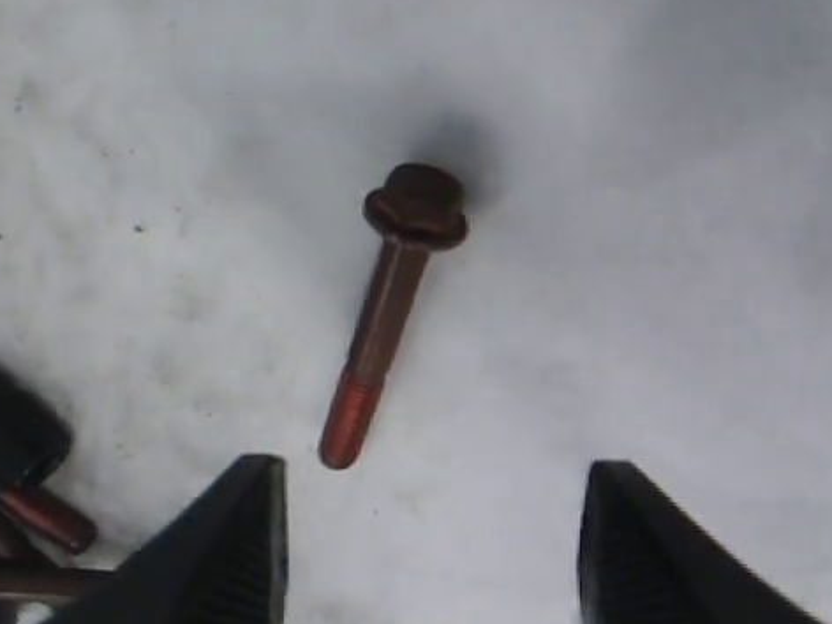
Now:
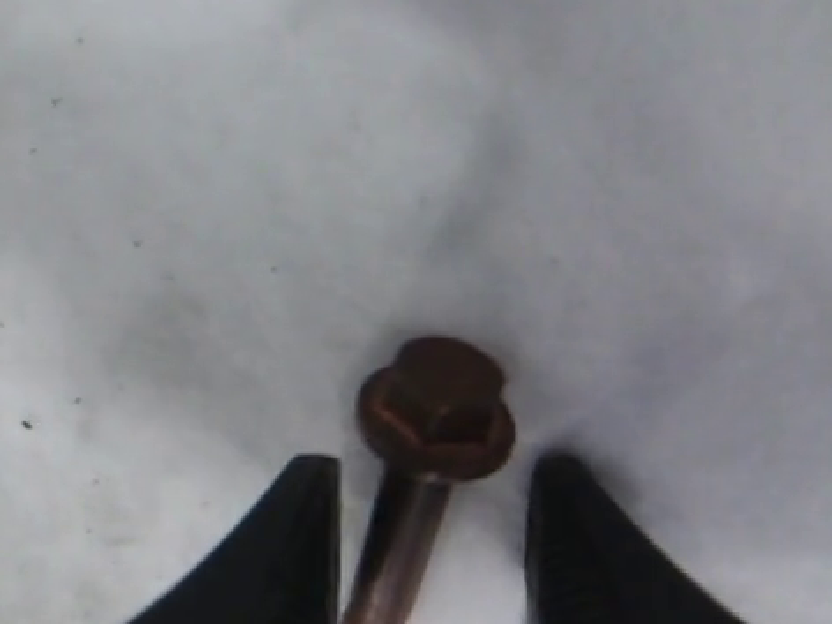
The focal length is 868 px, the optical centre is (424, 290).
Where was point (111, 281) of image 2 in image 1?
[211, 123]
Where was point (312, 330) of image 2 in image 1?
[344, 164]
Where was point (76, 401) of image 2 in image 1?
[175, 213]
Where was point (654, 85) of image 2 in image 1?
out of view
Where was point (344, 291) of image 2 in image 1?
[368, 136]
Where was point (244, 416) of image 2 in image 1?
[290, 228]
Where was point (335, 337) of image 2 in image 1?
[359, 169]
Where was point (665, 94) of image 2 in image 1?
[584, 4]
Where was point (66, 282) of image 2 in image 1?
[179, 123]
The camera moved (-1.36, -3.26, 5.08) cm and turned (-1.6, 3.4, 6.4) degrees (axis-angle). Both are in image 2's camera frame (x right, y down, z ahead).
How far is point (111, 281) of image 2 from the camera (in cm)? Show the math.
Match in image 1: (211, 123)
Lens distortion: small
With the camera's turn undone = (211, 123) rotated by (1.6, -3.4, -6.4) degrees = (135, 123)
Disparity in y = 123 - 281 = -158 px
Pixels from centre = 123 - 290 = -167 px
Depth = (focal length * move down - pixels from centre * move ahead) / disparity = (868 * (-3.26) - (-167) * 5.08) / (-158) = (-2829.68 - (-848.36)) / (-158) = -1981.32 / (-158) = 12.5 cm
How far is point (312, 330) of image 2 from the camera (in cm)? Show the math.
Match in image 1: (344, 164)
Lens distortion: small
With the camera's turn undone = (344, 164) rotated by (1.6, -3.4, -6.4) degrees = (276, 151)
Disparity in y = 151 - 330 = -179 px
Pixels from centre = 151 - 290 = -139 px
Depth = (focal length * move down - pixels from centre * move ahead) / disparity = (868 * (-3.26) - (-139) * 5.08) / (-179) = (-2829.68 - (-706.12)) / (-179) = -2123.56 / (-179) = 11.9 cm
